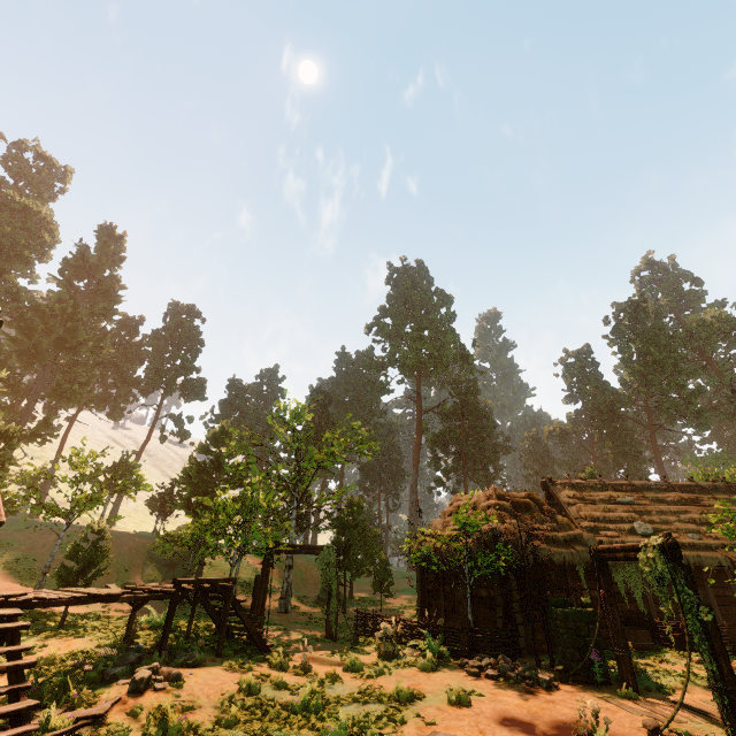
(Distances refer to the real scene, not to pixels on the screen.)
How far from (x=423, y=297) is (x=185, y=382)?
39751mm

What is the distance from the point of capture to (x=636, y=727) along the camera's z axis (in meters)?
7.79

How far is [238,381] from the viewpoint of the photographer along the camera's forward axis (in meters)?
60.5

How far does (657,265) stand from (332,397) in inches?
2688

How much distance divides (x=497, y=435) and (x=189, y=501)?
49.0 m

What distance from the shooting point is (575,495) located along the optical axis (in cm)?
2230

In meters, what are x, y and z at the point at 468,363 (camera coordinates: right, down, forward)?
(16.20, -0.65, 59.25)

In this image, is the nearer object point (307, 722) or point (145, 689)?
point (307, 722)

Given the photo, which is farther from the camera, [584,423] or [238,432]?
[584,423]

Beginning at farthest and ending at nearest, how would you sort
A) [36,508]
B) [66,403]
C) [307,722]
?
[66,403]
[36,508]
[307,722]

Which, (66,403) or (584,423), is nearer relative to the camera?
(66,403)

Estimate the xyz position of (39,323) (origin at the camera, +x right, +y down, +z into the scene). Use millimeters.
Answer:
(-32370, -4365, 36281)

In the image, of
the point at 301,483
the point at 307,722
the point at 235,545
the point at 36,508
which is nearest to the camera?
the point at 307,722

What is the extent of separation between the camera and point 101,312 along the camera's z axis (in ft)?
135

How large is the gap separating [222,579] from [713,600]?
72.0ft

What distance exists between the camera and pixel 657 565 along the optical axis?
28.8 ft

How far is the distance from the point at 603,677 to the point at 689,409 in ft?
192

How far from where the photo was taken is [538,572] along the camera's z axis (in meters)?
15.6

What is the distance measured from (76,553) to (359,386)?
2160 inches

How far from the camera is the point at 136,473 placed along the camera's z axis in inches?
845

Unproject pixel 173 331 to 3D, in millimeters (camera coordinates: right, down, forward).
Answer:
(-26451, -4916, 49938)

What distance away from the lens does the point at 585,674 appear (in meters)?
10.8

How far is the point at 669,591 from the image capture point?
17562 millimetres
